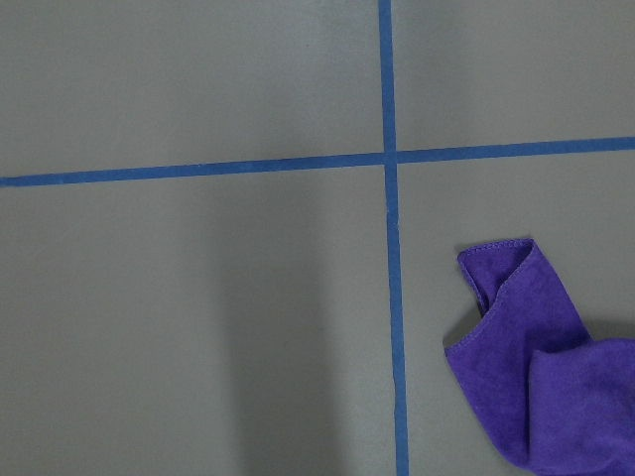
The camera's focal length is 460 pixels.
Input: At what distance from the camera does point x=119, y=359 appear (cm)?
Output: 40.0 cm
Input: At what distance from the camera does point x=306, y=115 appear (cm)?
Output: 38.0 cm
Input: At what distance from the camera does point x=577, y=414 appear (cm)?
Output: 34.6 cm
